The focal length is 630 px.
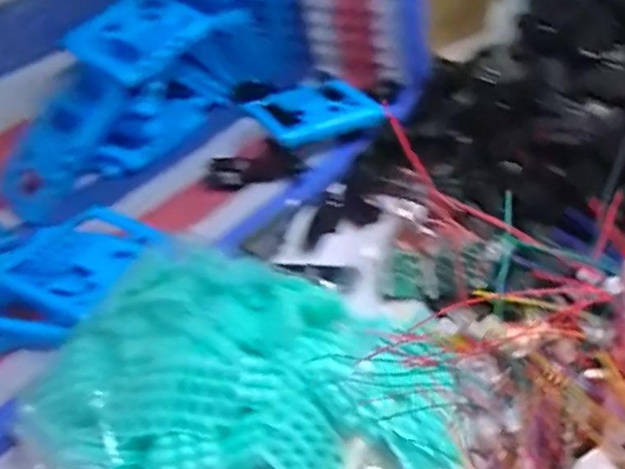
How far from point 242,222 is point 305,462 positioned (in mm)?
369

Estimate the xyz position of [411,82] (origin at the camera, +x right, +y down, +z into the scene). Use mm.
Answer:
(160, -242, 995)

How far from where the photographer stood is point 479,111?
0.857m

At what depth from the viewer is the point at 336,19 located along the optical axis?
1.026 m

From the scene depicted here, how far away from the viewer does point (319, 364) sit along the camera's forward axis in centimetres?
56.1

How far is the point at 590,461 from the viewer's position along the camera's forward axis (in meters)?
0.214

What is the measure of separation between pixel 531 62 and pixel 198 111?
1.631ft

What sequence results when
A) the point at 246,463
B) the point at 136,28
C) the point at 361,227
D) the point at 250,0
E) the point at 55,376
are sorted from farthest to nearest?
the point at 250,0, the point at 136,28, the point at 361,227, the point at 55,376, the point at 246,463

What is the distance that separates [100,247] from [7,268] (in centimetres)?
9.6

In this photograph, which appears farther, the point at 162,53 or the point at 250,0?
the point at 250,0

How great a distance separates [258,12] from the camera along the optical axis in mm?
1066

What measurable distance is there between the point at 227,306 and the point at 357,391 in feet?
0.519

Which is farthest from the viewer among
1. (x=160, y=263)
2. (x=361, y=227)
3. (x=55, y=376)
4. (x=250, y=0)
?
(x=250, y=0)

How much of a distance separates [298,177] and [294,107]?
0.118 meters

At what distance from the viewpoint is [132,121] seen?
2.989 ft

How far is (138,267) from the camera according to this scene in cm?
64.7

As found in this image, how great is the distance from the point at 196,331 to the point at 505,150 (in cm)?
47.4

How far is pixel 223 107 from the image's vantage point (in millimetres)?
1114

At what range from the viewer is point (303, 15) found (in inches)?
43.00

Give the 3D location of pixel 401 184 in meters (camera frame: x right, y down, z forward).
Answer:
(0.113, -0.062, 0.780)

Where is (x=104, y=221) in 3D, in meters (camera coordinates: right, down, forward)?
(-0.254, -0.015, 0.812)

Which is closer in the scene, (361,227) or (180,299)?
(180,299)

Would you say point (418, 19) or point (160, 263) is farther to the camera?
point (418, 19)
